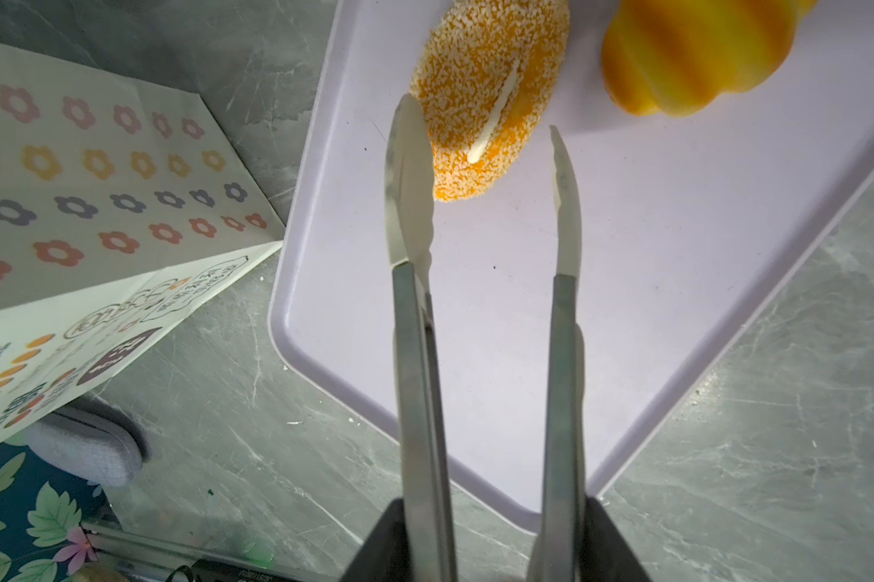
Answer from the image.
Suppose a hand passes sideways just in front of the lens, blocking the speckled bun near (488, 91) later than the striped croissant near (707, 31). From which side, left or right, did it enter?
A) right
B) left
A) right
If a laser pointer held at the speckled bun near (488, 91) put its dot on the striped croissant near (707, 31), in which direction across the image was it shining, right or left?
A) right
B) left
A) right
